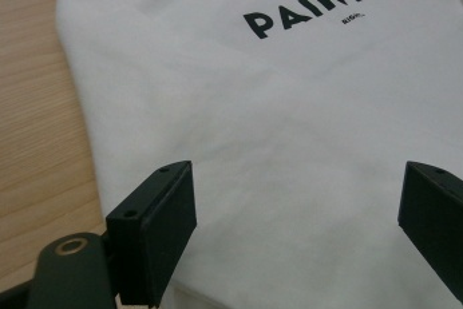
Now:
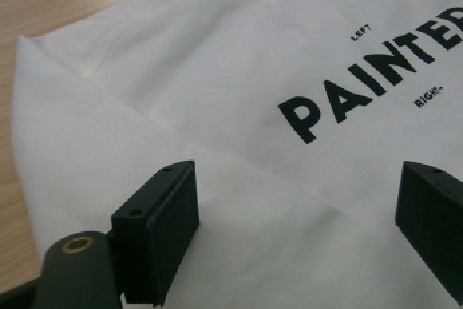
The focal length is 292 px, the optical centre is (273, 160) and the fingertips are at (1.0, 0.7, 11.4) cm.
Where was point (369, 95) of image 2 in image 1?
[310, 15]
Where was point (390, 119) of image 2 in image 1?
[322, 29]
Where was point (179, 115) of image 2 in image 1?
[175, 20]
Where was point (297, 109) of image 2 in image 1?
[257, 19]
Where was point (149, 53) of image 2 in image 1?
out of view
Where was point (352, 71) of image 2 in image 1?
[299, 1]
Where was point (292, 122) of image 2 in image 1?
[252, 26]
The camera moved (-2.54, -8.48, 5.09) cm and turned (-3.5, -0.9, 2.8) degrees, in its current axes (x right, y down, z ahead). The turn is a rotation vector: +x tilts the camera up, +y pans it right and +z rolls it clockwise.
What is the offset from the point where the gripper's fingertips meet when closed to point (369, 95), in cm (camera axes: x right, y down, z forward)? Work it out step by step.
In image 1: (310, 15)
Lens distortion: small
Corrected for the turn = (310, 15) rotated by (3.5, 0.9, -2.8) degrees = (308, -10)
Parallax in y = -10 - 95 = -105 px
Pixels from centre = -10 - 160 = -170 px
Depth = (focal length * move down - pixels from centre * move ahead) / parallax = (292 * (-8.48) - (-170) * 5.09) / (-105) = (-2476.16 - (-865.3)) / (-105) = -1610.86 / (-105) = 15.3 cm
Right of the camera = (x - centre x) * depth / focal length = (369 - 273) * 15.3 / 292 = 5.0 cm
Down from the camera = (y - centre y) * depth / focal length = (95 - 160) * 15.3 / 292 = -3.4 cm
Offset = (right, down, depth) - fingertips = (5.0, -3.4, 15.3) - (1.0, 0.7, 11.4) = (4.0, -4.1, 3.9) cm
Between the fingers? no
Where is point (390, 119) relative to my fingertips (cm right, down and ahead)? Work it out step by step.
In image 1: (322, 29)
Lens distortion: small
Corrected for the turn = (322, 29) rotated by (3.5, 0.9, -2.8) degrees = (321, 4)
Parallax in y = 4 - 119 = -115 px
Pixels from centre = 4 - 160 = -156 px
Depth = (focal length * move down - pixels from centre * move ahead) / parallax = (292 * (-8.48) - (-156) * 5.09) / (-115) = (-2476.16 - (-794.04)) / (-115) = -1682.12 / (-115) = 14.6 cm
Right of the camera = (x - centre x) * depth / focal length = (390 - 273) * 14.6 / 292 = 5.9 cm
Down from the camera = (y - centre y) * depth / focal length = (119 - 160) * 14.6 / 292 = -2.1 cm
Offset = (right, down, depth) - fingertips = (5.9, -2.1, 14.6) - (1.0, 0.7, 11.4) = (4.9, -2.8, 3.2) cm
Between the fingers? no
